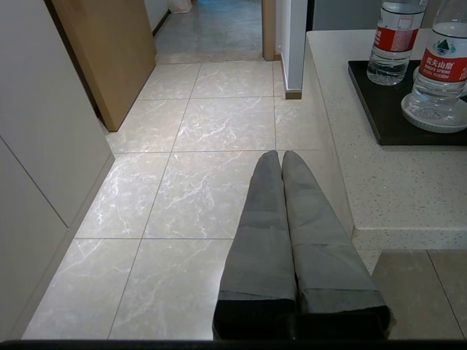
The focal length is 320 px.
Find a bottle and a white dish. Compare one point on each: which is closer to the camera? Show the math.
Bottle: pixel (394, 52), depth ≈ 52.1 cm
White dish: pixel (439, 127), depth ≈ 44.9 cm
Compare the depths: 44.9 < 52.1
Answer: white dish
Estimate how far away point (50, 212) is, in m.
1.258
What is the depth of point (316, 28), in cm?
180.6
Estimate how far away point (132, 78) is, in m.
2.335
